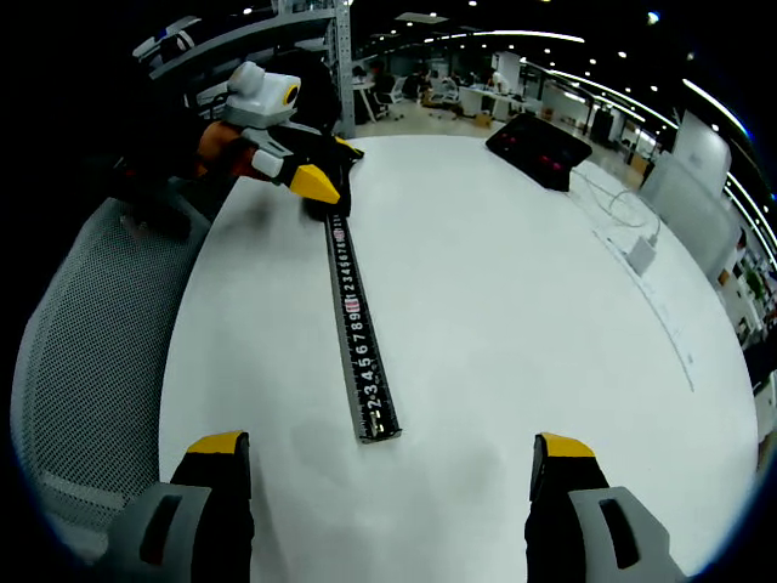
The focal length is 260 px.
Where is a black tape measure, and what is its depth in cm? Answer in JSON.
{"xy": [376, 422], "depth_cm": 14.2}
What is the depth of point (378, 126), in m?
2.841
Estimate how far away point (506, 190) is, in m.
0.339
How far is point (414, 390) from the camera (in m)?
0.169
